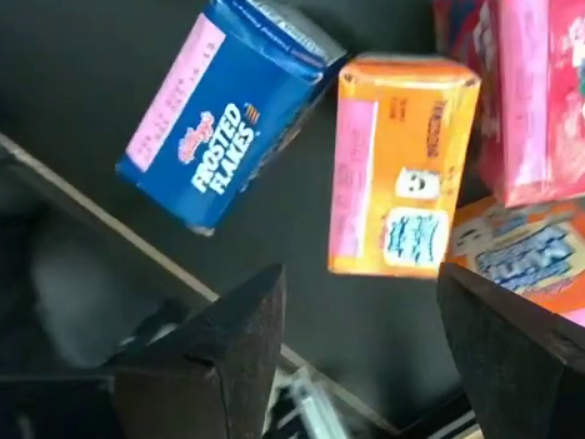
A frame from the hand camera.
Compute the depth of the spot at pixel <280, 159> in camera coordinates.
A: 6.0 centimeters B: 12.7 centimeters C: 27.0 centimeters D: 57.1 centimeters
C
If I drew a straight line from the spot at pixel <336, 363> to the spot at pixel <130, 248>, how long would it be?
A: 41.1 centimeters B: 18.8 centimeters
B
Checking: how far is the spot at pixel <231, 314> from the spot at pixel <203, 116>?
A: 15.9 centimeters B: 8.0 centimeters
B
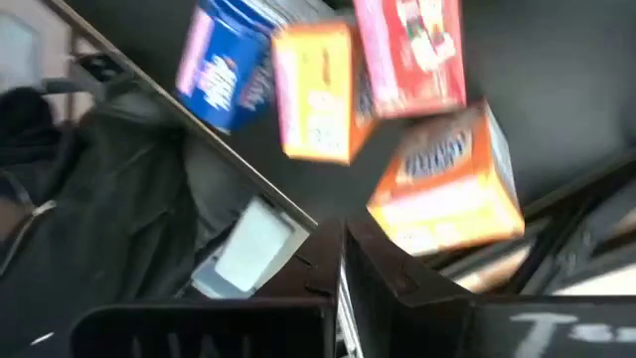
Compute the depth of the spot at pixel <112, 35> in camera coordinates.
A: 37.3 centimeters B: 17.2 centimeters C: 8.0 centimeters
A
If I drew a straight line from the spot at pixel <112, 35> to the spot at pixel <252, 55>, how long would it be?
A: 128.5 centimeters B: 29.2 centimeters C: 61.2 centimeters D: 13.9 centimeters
B
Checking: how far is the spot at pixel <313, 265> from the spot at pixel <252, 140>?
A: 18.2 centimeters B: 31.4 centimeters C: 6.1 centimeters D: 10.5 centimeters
B
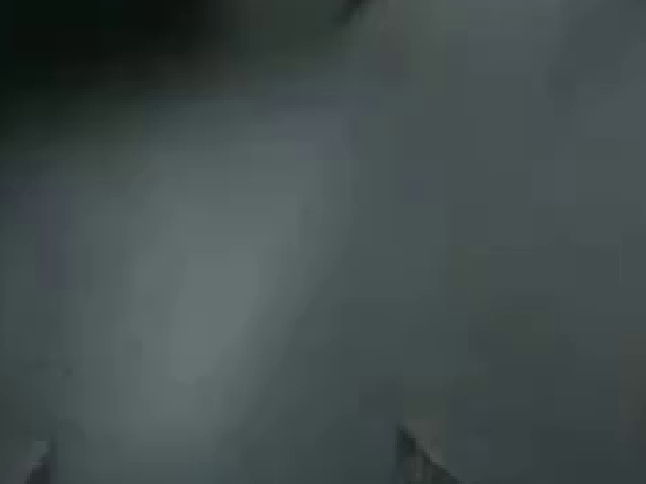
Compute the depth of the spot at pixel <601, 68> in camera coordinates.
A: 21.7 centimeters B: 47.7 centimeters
B
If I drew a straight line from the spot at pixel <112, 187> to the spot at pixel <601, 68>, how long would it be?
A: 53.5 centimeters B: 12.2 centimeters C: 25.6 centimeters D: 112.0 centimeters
C
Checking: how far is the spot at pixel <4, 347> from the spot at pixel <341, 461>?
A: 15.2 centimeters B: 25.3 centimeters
A
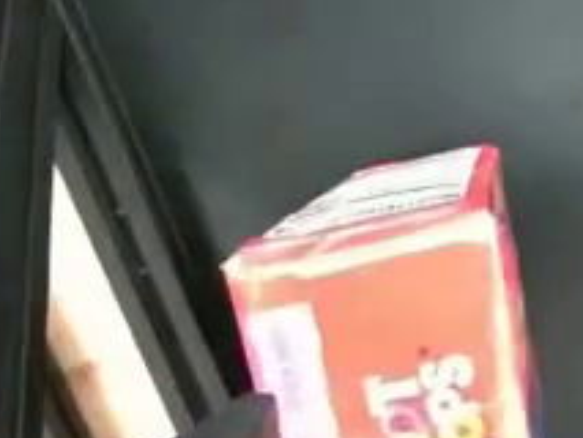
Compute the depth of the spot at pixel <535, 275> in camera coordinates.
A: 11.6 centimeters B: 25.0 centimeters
B
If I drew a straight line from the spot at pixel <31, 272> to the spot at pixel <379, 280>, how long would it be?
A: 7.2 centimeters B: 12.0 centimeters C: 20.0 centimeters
A
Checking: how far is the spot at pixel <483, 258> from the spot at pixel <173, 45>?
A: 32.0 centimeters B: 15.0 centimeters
B
